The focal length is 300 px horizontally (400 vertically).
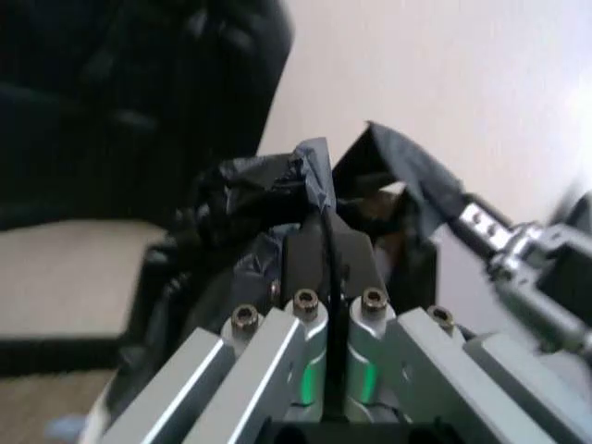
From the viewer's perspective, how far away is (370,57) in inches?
21.60

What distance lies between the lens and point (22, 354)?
392mm

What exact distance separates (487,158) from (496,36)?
197 mm

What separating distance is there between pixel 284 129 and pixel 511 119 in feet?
1.610

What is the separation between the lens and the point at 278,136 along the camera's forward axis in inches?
20.45

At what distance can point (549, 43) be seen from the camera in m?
0.560

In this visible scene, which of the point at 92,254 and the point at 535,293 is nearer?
the point at 535,293

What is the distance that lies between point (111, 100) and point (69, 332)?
0.281 metres

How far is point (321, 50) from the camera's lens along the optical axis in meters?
0.507

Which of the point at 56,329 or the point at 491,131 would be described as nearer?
the point at 56,329

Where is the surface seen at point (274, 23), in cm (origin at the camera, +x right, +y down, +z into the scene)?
(-2.4, -17.5, 34.6)

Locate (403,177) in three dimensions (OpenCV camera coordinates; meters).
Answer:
(0.078, -0.025, 0.214)

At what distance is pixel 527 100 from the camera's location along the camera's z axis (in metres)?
0.610

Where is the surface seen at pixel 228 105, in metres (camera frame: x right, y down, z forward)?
(-0.081, -0.109, 0.365)

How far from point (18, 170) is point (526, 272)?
43.2 centimetres

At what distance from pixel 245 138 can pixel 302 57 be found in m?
0.184

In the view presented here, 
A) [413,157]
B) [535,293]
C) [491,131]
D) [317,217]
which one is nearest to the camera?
[317,217]

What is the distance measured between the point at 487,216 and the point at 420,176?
0.156 feet

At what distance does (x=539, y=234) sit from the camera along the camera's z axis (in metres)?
0.185

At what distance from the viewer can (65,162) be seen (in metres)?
0.319

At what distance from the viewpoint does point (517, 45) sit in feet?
1.841

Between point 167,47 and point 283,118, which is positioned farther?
point 283,118

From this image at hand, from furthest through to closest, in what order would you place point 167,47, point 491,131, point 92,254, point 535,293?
point 491,131, point 92,254, point 167,47, point 535,293
